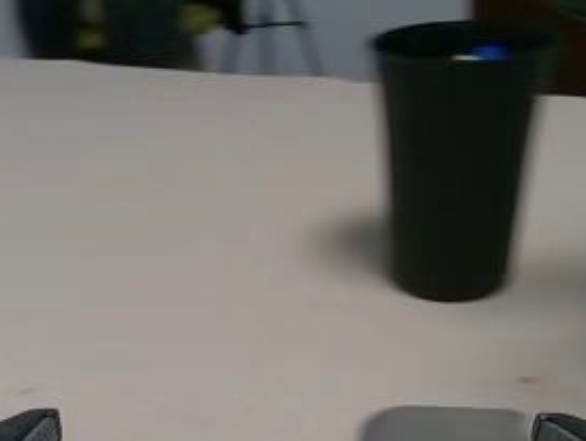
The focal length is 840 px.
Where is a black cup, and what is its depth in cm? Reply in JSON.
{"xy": [460, 80], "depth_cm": 33.5}
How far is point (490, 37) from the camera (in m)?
0.39
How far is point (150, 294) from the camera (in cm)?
43.5
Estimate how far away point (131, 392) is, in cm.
35.9
